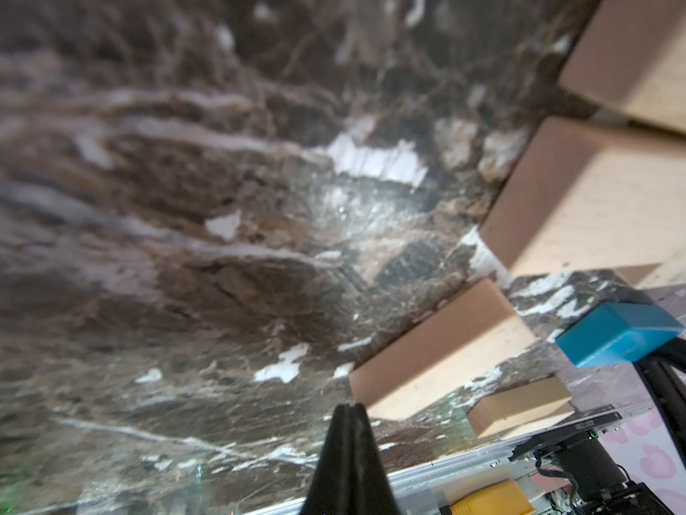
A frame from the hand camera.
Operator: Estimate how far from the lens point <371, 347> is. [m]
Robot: roughly 0.10 m
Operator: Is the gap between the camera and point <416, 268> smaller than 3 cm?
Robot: no
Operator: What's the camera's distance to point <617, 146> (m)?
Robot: roughly 0.05 m
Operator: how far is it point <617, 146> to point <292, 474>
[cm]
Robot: roughly 21 cm
